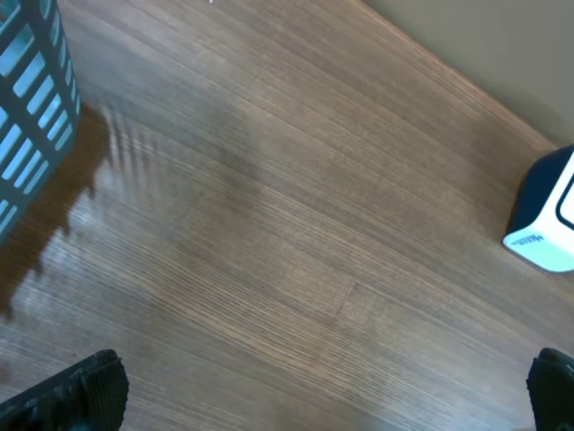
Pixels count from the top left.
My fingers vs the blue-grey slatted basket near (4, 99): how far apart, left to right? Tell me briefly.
163 mm left or so.
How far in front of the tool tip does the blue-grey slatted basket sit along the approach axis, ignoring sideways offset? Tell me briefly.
About 138 mm.
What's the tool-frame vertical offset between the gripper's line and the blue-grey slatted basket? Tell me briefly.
Approximately 41 mm up.
